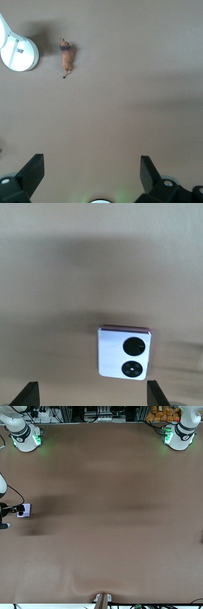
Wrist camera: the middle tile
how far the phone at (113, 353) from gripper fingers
That's about 4.5 inches.

